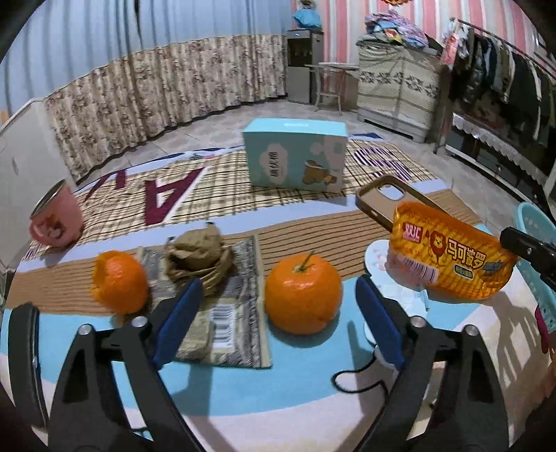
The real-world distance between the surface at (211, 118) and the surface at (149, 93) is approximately 0.80 m.
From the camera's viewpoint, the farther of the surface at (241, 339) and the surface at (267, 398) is the surface at (241, 339).
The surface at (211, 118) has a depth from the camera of 2.15 m.
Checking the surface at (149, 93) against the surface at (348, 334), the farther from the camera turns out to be the surface at (149, 93).
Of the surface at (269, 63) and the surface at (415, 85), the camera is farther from the surface at (269, 63).
